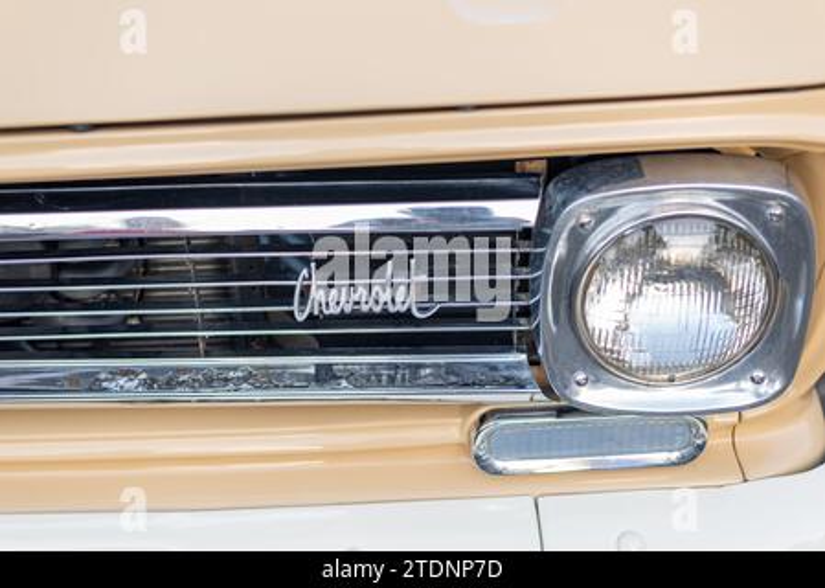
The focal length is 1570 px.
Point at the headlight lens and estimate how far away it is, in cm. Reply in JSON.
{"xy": [677, 300], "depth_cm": 128.6}
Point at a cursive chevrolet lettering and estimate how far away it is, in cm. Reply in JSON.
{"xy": [359, 294], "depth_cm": 134.2}
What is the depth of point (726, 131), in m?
1.224
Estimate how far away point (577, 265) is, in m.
1.275
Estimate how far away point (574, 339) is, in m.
1.310
